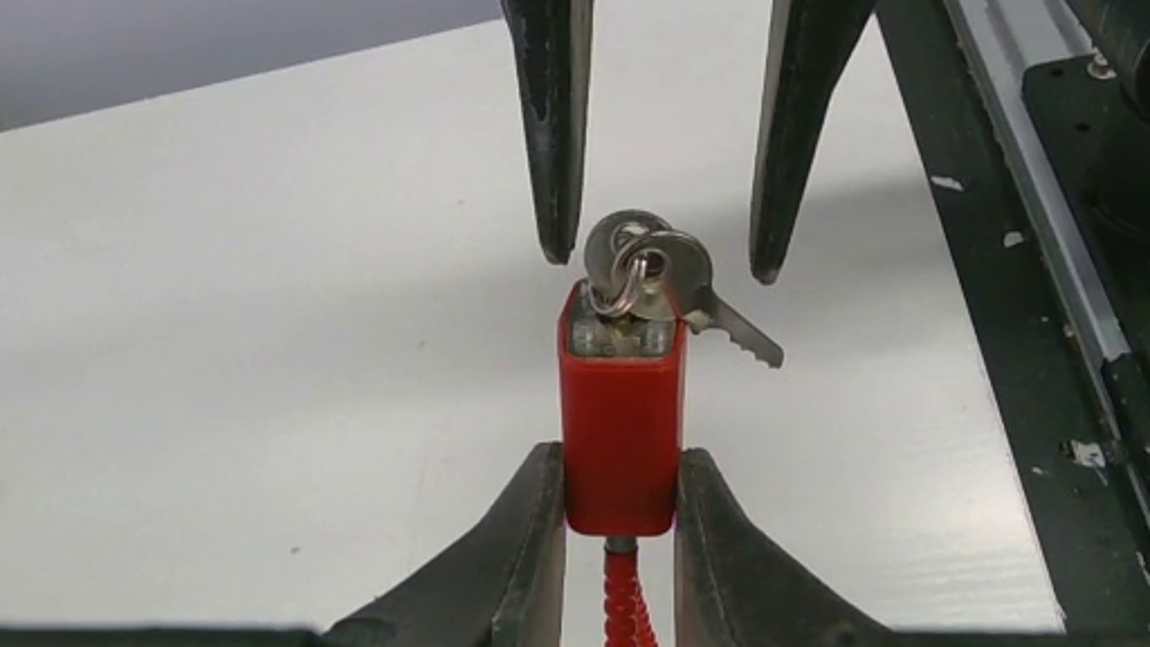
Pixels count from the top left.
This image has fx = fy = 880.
Operator: i need the depth for the key at pixel (683, 266)
In inches, please.
Robot: 5
Operator: Quick one: depth of the red lock at pixel (623, 389) in inches?
Robot: 5
